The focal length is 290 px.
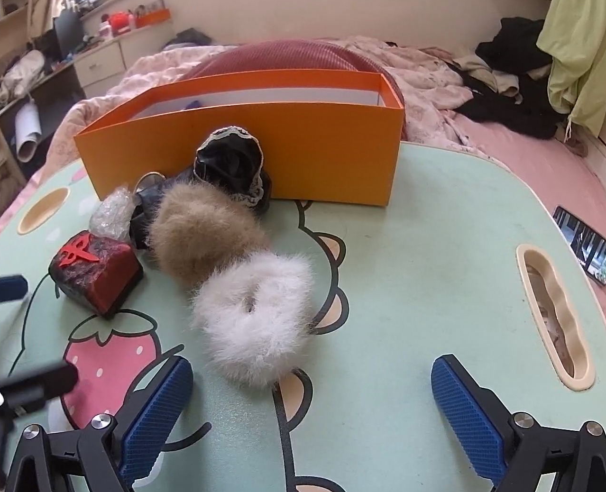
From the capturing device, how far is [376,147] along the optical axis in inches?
6.16

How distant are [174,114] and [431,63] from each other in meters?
1.032

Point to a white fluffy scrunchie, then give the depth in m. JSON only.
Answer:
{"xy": [257, 317], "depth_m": 0.096}

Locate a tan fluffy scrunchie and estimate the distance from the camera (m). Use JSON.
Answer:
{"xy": [205, 237], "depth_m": 0.118}

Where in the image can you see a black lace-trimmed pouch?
[232, 161]

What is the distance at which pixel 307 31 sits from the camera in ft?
3.621

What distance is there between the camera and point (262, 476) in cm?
8.0

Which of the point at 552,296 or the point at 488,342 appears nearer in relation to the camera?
the point at 488,342

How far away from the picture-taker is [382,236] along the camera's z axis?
16.8 cm

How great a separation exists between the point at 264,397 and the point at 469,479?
90mm

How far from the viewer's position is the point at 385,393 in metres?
0.102

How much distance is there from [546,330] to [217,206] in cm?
17.9

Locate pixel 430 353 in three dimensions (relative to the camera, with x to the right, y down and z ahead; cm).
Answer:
(5.6, 4.6, 11.3)

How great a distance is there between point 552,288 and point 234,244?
7.63 inches

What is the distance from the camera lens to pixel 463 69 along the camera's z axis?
865 mm

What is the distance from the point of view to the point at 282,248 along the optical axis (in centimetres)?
16.3

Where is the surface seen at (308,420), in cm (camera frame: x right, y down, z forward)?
(0.2, 6.5, 9.6)

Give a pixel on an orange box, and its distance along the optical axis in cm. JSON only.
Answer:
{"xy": [312, 151], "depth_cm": 16.4}

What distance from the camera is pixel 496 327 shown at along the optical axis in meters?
0.119

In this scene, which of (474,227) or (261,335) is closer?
(261,335)

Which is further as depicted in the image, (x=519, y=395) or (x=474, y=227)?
(x=474, y=227)

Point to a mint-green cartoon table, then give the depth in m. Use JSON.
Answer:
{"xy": [430, 247], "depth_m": 0.160}
